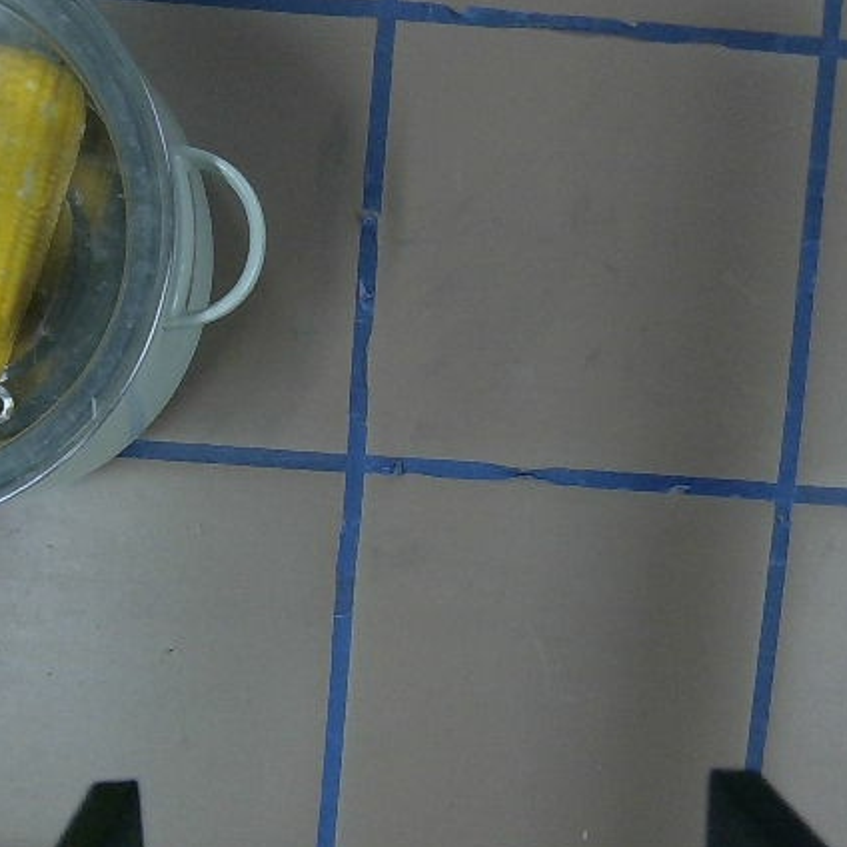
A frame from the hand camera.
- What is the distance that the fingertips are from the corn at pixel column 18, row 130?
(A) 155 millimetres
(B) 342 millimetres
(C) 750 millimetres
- B
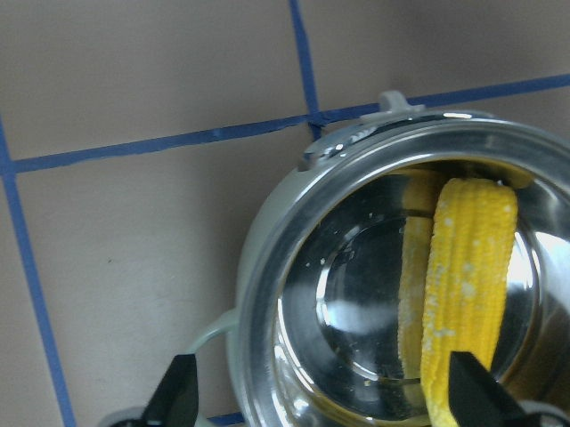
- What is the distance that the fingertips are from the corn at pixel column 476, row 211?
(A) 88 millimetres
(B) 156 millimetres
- B
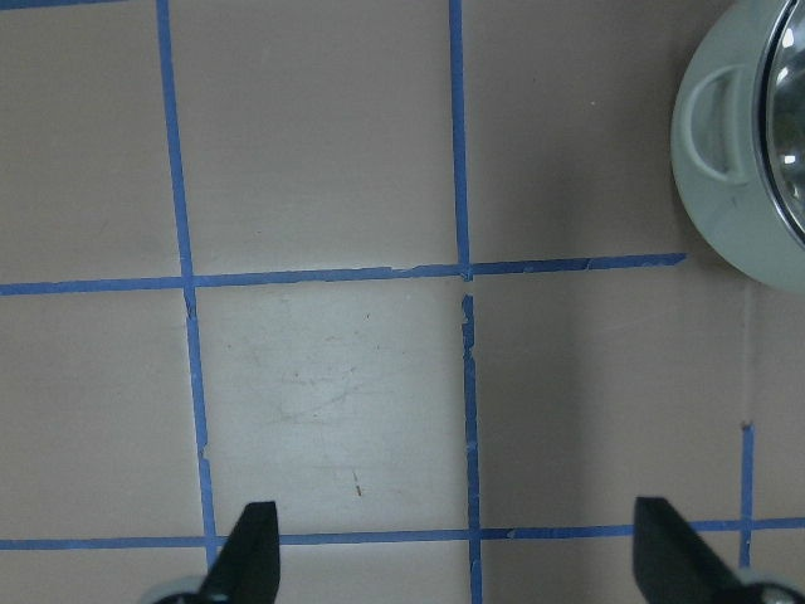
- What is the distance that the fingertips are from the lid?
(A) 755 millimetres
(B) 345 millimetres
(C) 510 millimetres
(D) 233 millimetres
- B
